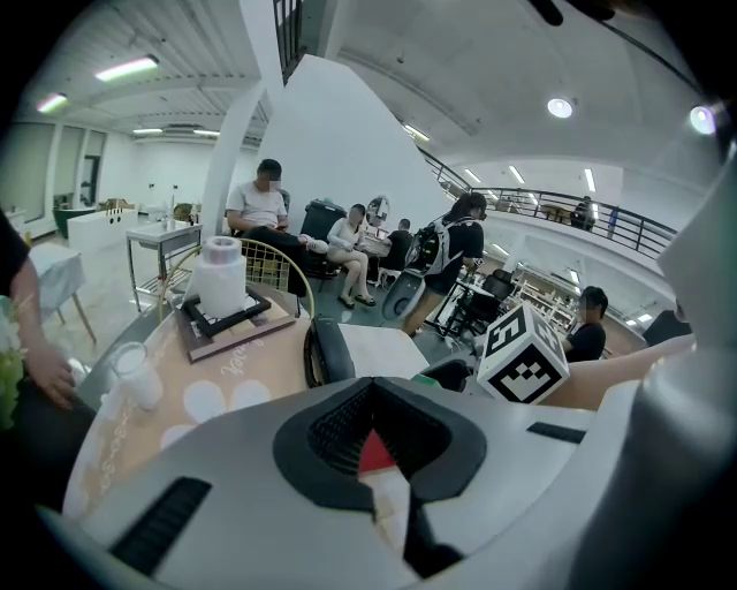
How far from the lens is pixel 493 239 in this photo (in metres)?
4.30

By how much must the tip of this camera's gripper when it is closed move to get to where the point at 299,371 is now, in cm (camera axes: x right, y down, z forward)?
(-13.6, 8.8, 17.8)

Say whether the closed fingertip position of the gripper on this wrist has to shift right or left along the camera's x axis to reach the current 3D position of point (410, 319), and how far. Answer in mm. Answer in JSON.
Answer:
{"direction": "right", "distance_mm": 352}

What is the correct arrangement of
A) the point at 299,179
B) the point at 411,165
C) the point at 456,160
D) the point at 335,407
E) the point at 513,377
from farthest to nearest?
the point at 456,160, the point at 411,165, the point at 299,179, the point at 513,377, the point at 335,407

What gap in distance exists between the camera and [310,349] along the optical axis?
12.82 inches

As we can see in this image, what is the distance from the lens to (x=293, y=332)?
1.215ft

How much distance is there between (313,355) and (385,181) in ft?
11.30

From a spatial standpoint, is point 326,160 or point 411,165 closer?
point 326,160

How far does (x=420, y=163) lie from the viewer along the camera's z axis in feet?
9.83

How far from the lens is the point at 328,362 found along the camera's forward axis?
10.80 inches

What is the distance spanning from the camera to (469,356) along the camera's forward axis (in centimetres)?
21.4

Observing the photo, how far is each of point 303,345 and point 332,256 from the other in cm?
175.1

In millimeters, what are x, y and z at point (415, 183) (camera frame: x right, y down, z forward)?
(918, -2261, 3152)

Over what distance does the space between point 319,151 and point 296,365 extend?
3200mm

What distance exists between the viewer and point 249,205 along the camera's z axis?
1.20 m

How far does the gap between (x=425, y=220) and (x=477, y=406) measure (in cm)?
411.8

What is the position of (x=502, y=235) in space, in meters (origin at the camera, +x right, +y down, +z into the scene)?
(3.725, -1.646, 4.067)

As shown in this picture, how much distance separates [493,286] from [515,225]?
296.0 cm

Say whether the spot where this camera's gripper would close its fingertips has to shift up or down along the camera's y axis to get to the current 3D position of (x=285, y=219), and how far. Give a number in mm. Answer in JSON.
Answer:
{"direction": "up", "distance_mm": 809}

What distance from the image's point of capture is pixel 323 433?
0.06 m

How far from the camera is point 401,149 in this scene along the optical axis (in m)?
2.73

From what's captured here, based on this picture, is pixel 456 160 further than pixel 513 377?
Yes

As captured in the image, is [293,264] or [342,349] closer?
[342,349]

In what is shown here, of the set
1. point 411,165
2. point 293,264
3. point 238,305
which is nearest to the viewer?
point 238,305

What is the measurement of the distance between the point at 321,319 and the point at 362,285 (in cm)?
167.7

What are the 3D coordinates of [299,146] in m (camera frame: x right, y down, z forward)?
(-1.103, -2.313, 2.134)

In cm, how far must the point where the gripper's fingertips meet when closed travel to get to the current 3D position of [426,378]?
17.3
